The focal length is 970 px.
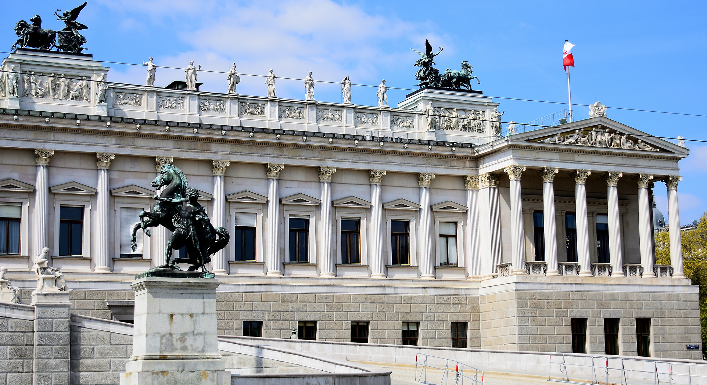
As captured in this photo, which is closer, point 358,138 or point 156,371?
point 156,371

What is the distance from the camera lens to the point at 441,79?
5257cm

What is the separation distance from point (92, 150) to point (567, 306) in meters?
23.5

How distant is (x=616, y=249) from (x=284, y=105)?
60.1 feet

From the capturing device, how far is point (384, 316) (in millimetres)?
47080

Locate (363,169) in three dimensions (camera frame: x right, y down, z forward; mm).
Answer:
(502, -1142, 48094)

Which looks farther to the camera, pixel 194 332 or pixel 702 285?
pixel 702 285

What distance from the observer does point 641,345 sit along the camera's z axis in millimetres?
49042

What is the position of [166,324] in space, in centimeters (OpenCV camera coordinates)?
(-442, 311, 2282)

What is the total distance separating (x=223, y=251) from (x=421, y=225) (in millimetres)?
10374

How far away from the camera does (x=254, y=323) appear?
147ft

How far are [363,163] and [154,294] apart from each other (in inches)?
1025

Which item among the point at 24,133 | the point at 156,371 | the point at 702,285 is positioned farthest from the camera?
the point at 702,285

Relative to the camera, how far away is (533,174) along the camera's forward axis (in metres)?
50.6

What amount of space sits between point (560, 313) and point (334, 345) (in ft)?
45.4

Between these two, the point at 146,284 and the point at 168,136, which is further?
the point at 168,136

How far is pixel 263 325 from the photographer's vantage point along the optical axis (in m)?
44.6

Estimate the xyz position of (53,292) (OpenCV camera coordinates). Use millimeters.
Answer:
(-9820, 3285, 31592)

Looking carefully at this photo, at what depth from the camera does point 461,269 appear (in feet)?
163

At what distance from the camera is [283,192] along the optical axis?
154 ft

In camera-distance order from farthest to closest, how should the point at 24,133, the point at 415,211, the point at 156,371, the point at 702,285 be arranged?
the point at 702,285
the point at 415,211
the point at 24,133
the point at 156,371

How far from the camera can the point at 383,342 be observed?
4658 cm

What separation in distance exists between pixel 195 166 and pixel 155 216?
2127 centimetres
